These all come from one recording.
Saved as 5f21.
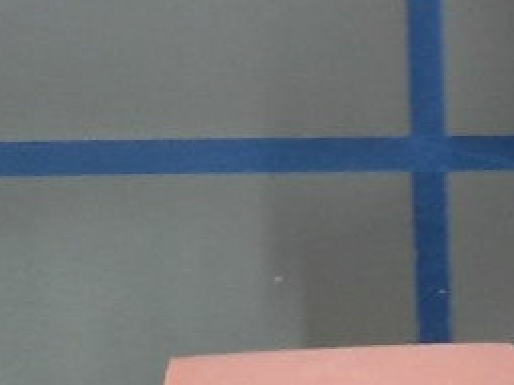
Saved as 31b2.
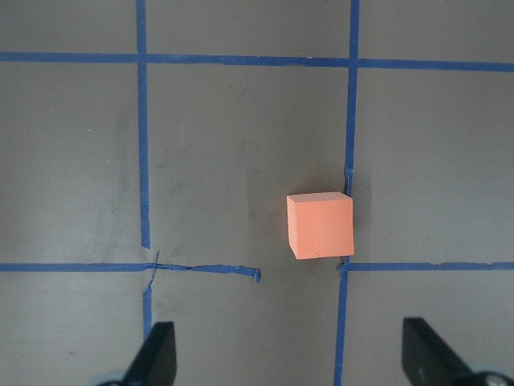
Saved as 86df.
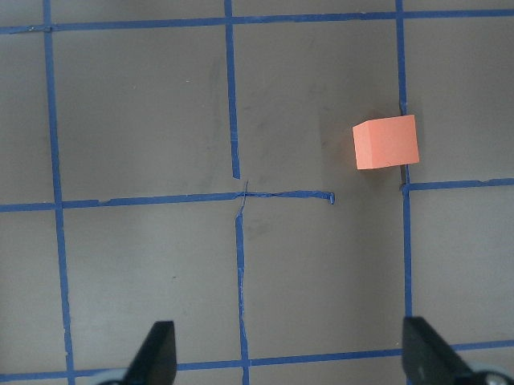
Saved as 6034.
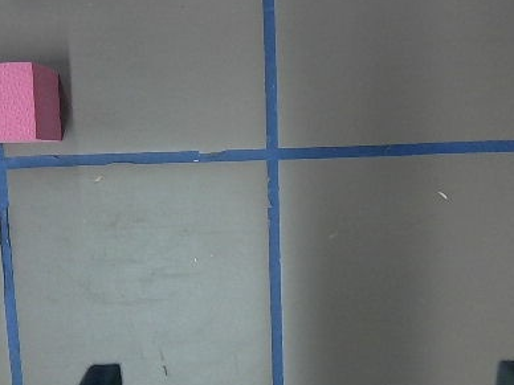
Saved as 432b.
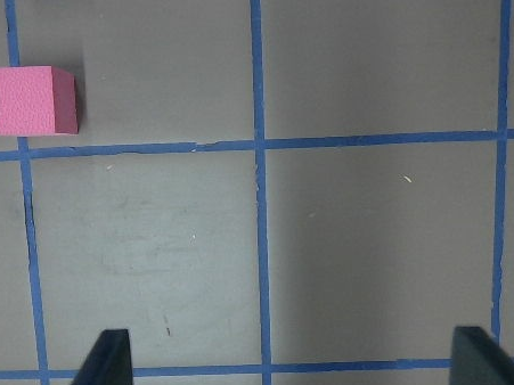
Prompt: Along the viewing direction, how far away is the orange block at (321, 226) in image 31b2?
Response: ~381 mm

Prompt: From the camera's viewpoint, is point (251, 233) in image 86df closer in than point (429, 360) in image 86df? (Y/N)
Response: N

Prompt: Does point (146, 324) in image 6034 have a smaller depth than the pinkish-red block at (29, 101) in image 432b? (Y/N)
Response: N

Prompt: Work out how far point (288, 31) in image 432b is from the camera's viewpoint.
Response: ~521 mm

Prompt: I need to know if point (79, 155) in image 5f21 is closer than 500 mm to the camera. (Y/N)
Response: Y

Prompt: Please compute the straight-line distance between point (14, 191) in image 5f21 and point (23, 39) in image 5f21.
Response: ~42 mm

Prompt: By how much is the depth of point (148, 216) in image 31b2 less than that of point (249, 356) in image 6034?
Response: 123 mm

